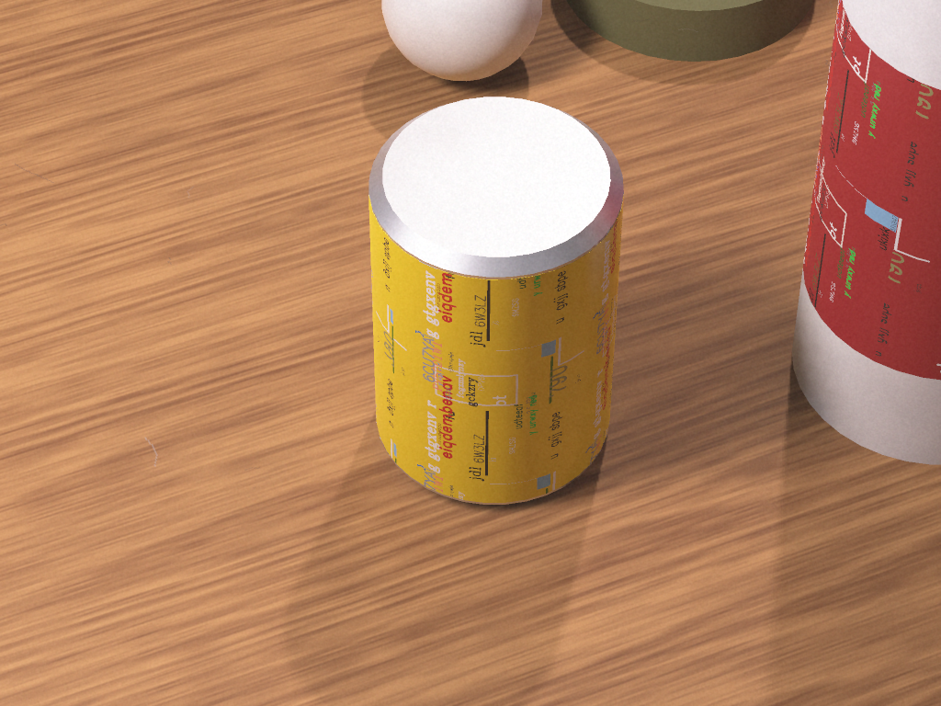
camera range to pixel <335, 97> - 38.9 in
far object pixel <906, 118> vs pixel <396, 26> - pixel <396, 26>
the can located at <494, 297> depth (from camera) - 31.1 in
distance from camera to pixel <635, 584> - 33.3 in
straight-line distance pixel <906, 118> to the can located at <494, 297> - 4.9 in
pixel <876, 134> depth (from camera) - 31.2 in
